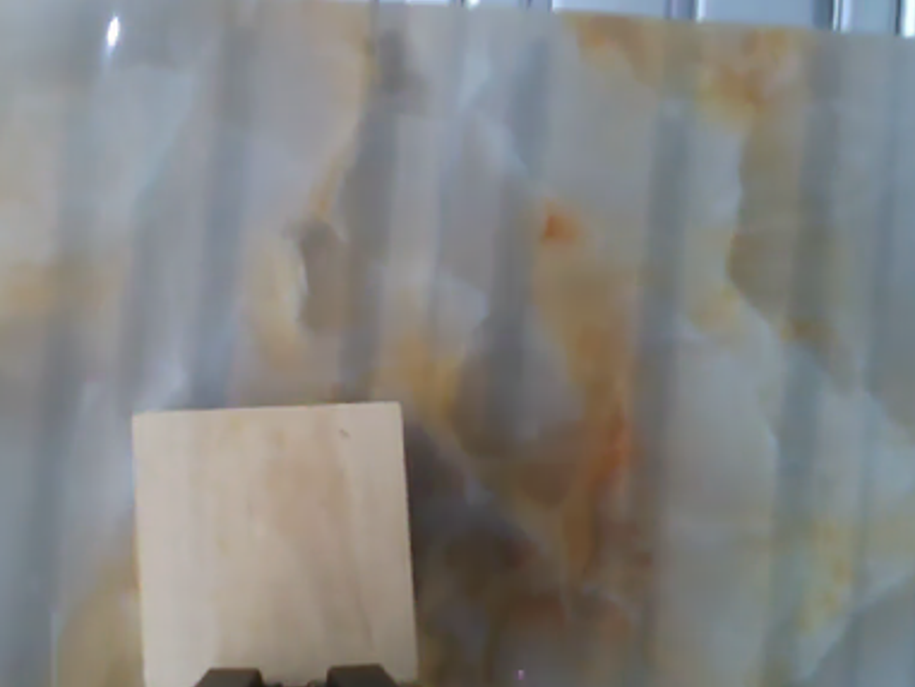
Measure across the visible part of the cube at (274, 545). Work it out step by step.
Physical size ≈ 5.1 cm
Endpoints: (138, 554), (409, 537)
Size in the image = √((409 - 138)² + (554 - 537)²) = 272 px
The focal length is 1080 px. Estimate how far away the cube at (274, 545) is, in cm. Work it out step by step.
Depth = focal length × physical size / size in the image = 1080 × 5.1 / 272 = 20.2 cm
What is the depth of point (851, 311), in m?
0.294
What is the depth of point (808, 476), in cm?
29.3
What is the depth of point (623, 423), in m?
0.292
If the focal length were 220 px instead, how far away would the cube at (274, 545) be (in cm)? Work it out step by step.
Depth = focal length × physical size / size in the image = 220 × 5.1 / 272 = 4.1 cm
